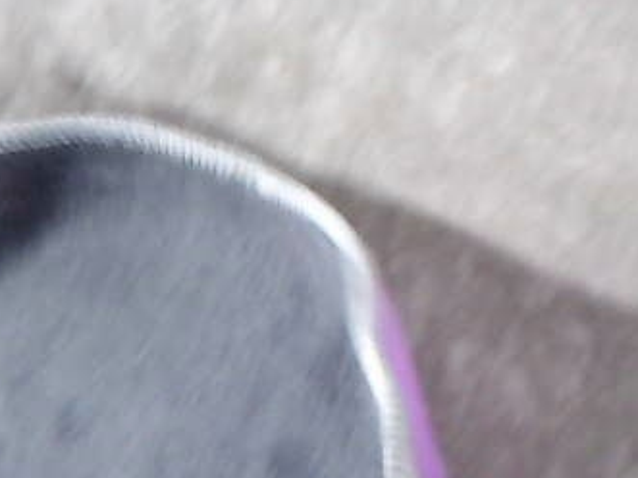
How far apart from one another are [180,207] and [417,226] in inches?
2.81

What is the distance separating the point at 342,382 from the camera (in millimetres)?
183

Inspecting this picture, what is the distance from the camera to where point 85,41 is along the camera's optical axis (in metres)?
0.282

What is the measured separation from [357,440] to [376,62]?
8.7 cm

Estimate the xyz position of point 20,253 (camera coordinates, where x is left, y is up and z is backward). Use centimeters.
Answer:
(8.6, -0.5, -26.7)

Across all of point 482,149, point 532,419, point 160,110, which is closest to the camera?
point 532,419

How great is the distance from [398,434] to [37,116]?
0.608ft

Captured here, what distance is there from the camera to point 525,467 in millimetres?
155

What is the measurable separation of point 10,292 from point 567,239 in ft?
0.563

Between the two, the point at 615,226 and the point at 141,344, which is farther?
the point at 141,344

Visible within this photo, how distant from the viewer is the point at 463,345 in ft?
0.558

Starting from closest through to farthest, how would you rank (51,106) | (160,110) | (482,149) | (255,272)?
1. (482,149)
2. (255,272)
3. (160,110)
4. (51,106)

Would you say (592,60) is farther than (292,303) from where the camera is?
No

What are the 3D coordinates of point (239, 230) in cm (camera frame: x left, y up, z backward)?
(1.9, 0.2, -21.4)

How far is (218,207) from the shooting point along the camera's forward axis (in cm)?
22.1

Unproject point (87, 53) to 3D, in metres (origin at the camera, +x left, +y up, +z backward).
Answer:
(0.068, 0.055, -0.279)

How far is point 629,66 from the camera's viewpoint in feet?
0.544

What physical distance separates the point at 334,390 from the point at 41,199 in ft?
0.399

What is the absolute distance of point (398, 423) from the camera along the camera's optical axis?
0.501ft

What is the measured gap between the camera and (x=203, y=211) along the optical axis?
0.735ft

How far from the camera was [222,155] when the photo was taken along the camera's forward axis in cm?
22.2

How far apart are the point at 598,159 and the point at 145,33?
14.9cm
